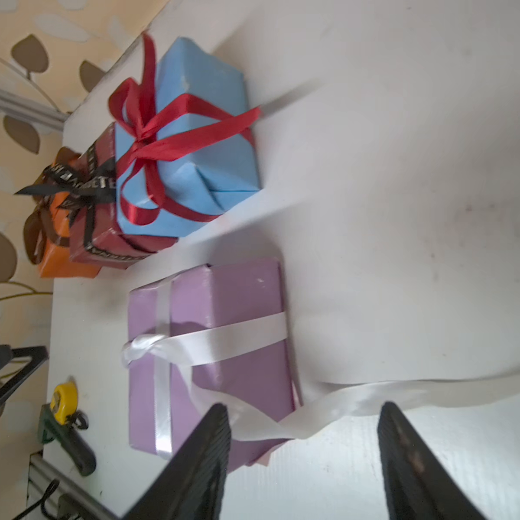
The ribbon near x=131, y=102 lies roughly 305 millimeters from the fingertips.
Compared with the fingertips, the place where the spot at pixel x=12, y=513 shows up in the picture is lower.
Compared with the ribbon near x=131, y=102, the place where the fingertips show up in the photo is lower.
